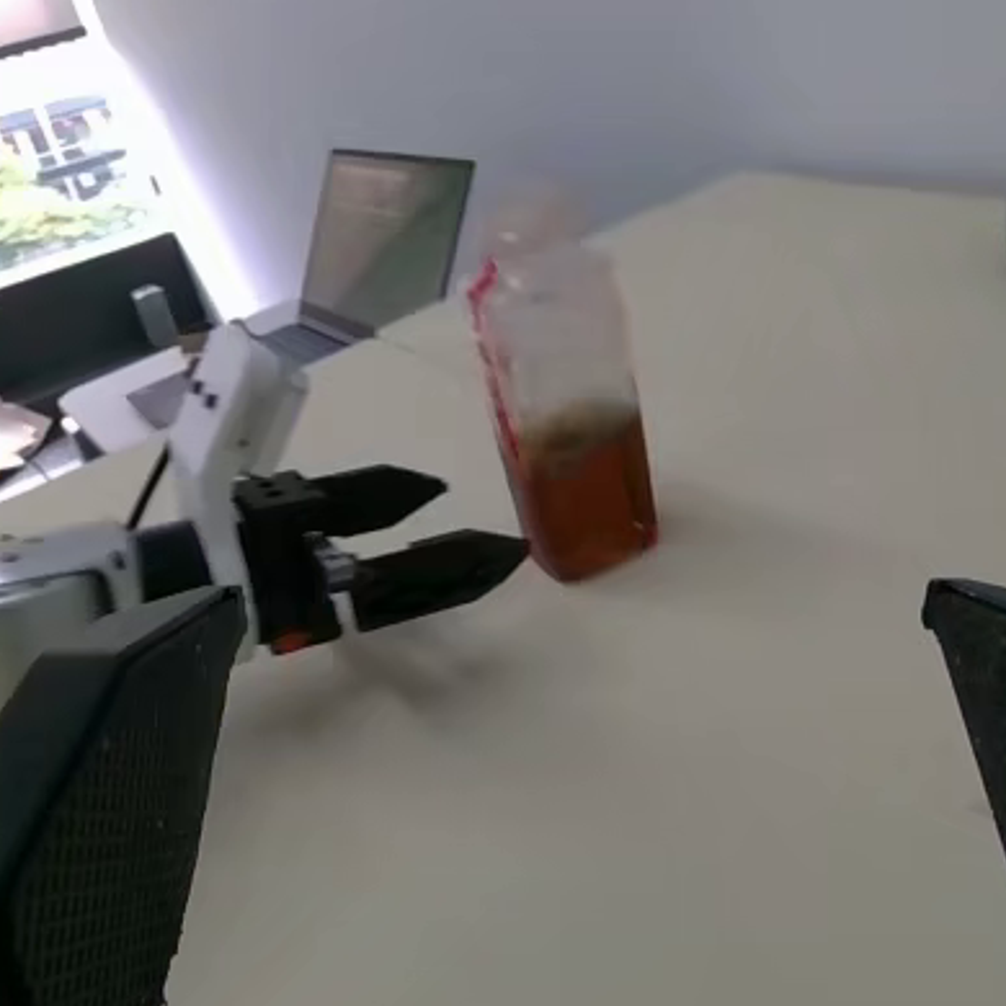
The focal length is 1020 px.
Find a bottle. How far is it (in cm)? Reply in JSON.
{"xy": [561, 421], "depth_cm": 40.1}
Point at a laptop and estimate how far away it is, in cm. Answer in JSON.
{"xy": [383, 225], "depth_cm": 118.8}
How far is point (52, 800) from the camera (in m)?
0.063
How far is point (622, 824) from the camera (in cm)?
32.8
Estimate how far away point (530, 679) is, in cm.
39.7
